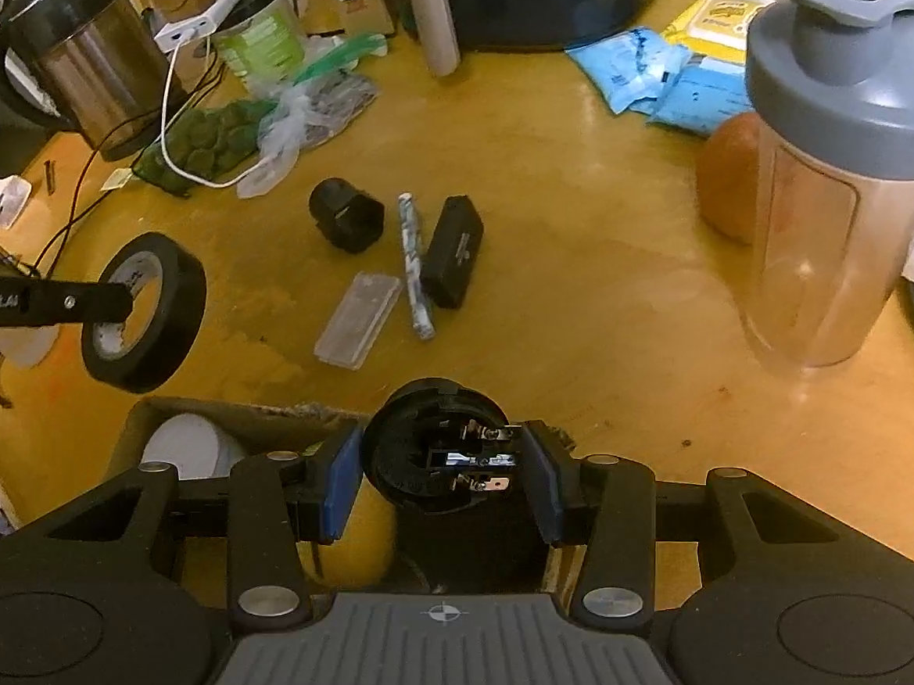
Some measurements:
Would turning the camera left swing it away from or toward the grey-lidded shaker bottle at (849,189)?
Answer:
Away from
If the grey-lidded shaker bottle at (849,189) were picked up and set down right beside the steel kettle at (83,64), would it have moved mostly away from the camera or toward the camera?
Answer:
Away from the camera
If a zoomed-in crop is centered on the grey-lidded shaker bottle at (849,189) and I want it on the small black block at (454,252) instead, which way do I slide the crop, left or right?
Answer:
Left
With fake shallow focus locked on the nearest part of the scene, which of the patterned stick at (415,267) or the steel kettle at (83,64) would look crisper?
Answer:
The patterned stick
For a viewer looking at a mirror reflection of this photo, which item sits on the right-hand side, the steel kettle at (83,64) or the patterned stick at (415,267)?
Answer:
The steel kettle
